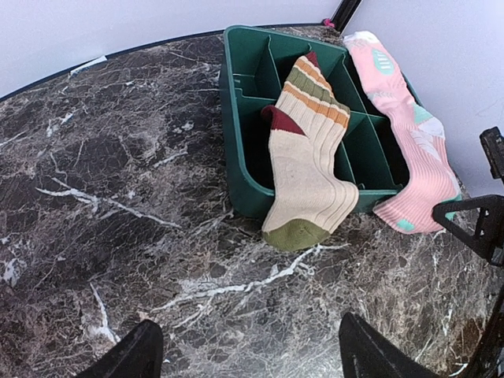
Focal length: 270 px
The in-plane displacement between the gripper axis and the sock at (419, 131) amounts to 9 inches to the right and 1 inch up.
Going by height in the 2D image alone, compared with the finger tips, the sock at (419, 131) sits higher.
